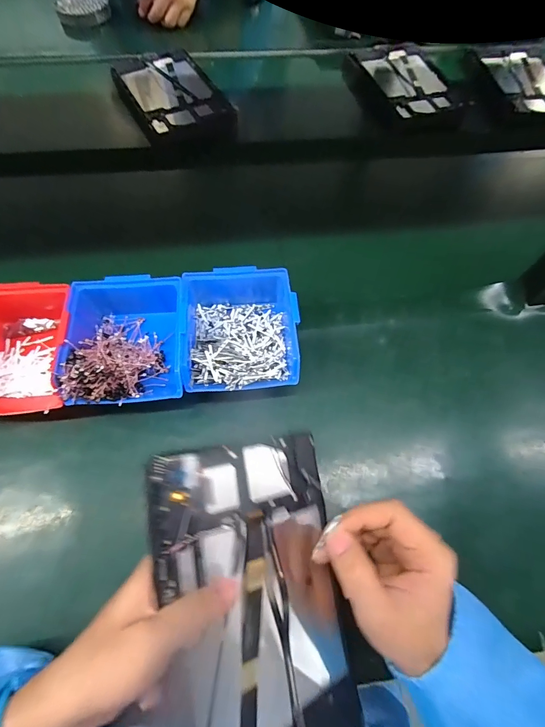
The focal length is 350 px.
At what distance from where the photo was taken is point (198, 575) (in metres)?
0.246

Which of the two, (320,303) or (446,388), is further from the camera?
(320,303)

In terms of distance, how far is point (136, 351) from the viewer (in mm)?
407

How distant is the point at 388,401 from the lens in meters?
0.404

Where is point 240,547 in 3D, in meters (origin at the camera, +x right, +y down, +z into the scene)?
(-0.024, 0.142, 0.267)

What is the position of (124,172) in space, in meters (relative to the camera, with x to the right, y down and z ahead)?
(-0.266, -0.344, 0.626)

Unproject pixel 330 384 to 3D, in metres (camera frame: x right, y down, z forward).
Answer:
(0.069, 0.025, 0.415)

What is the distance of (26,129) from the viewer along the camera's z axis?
65.0 cm

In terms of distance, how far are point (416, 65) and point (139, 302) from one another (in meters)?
0.732

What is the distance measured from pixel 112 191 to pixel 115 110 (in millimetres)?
268

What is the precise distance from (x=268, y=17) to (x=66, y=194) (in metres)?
0.670

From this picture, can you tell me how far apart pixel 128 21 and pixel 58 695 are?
1097 mm

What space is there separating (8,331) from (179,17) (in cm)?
76.6

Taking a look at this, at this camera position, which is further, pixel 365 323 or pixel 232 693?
pixel 365 323

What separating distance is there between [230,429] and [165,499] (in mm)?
151

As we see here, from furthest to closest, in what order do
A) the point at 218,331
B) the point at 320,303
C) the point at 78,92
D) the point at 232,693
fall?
the point at 78,92
the point at 320,303
the point at 218,331
the point at 232,693

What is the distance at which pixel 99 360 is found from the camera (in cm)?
36.7

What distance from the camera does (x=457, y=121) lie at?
65.0 cm

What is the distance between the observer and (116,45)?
0.755 m

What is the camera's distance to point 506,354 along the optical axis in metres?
0.444

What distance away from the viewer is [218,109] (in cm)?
61.0

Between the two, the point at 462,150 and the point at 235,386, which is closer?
the point at 235,386

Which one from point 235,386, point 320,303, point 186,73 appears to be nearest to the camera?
point 235,386
